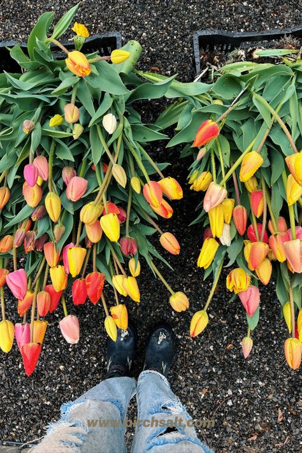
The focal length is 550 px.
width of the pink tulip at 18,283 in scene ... 1.6 in
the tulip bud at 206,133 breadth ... 1.4 in
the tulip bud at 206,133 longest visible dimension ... 2.5 in
